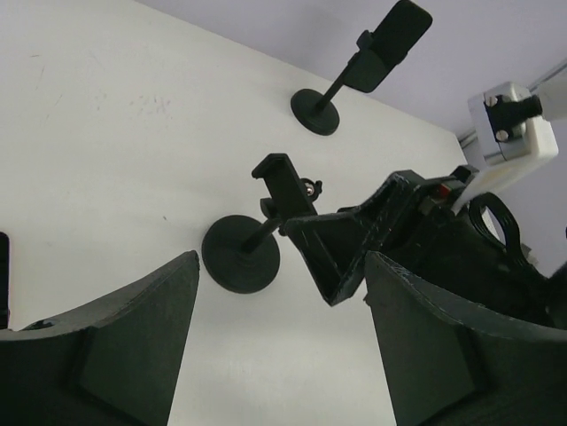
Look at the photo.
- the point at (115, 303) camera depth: 9.0 centimeters
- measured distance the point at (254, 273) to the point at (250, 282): 1.4 centimeters
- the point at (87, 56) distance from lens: 50.4 centimeters
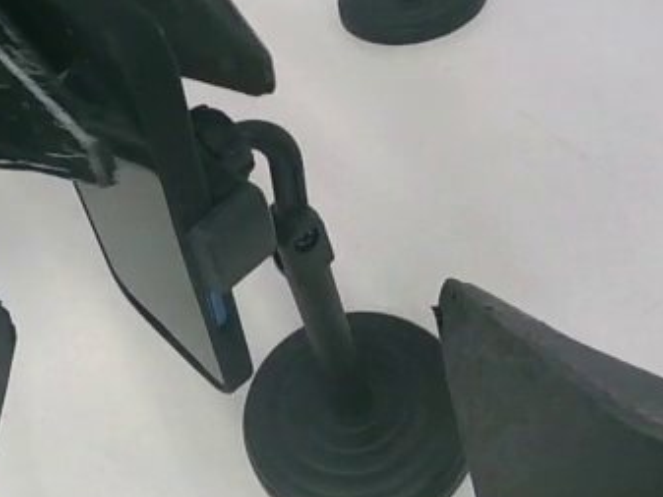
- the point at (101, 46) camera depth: 16.6 centimeters
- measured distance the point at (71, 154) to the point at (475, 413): 11.7 centimeters
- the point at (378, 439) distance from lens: 36.4 centimeters
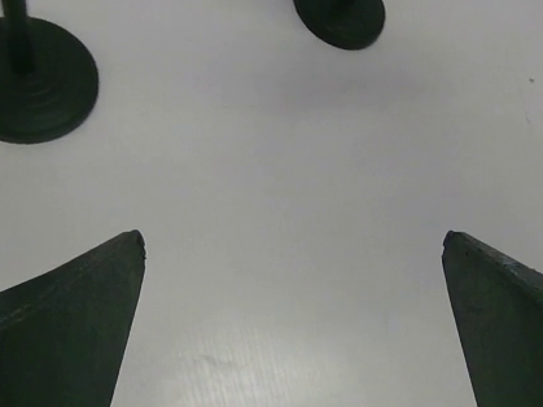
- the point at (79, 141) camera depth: 41.9 centimeters
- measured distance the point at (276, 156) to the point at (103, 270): 36.2 centimeters
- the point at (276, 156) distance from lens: 47.8 centimeters
